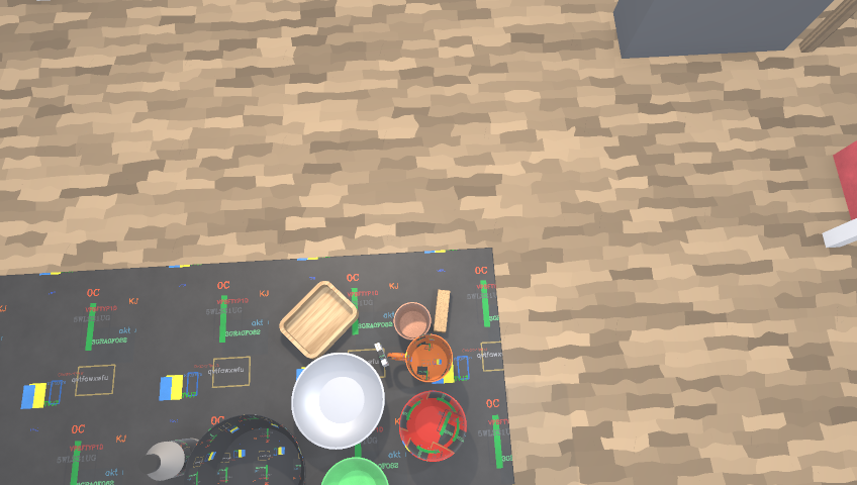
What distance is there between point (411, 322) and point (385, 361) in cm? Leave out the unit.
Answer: 11
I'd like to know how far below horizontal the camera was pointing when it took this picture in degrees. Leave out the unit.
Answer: 74
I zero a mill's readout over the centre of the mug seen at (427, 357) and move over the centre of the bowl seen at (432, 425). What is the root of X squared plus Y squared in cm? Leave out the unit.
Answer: 12
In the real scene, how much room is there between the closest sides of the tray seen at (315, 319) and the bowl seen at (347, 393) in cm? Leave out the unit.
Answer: 1
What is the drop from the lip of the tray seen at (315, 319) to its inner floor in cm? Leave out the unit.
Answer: 3
